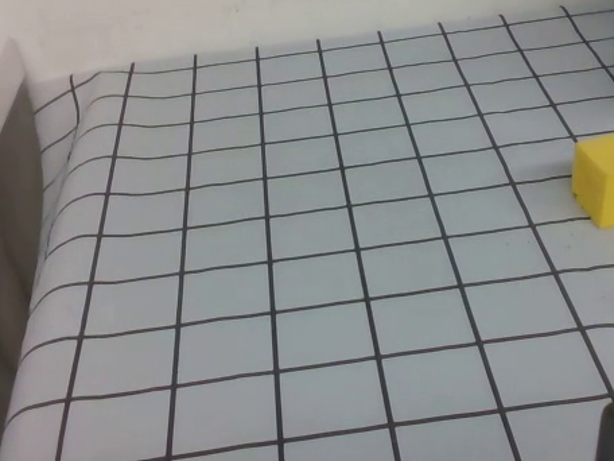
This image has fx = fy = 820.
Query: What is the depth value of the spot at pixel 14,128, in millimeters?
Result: 699 millimeters
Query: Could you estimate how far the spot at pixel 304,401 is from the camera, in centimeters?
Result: 39.8 centimeters
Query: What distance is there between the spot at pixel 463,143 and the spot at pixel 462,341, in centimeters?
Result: 19.6 centimeters
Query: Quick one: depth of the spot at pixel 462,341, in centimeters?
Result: 41.9 centimeters
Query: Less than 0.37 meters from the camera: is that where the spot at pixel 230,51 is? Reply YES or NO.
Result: NO
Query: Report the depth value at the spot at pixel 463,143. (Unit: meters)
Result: 0.572 meters
